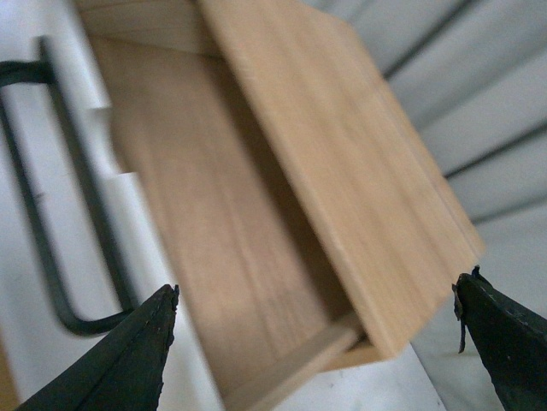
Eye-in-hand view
- Along the approach direction, how far must the gripper still advance to reach the handle?
(A) 5 inches (B) 10 inches (C) 3 inches (D) 1 inch
- A
- Give the horizontal offset in the image from the fingertips to the handle.
(A) 6 inches to the left (B) 6 inches to the right
- A
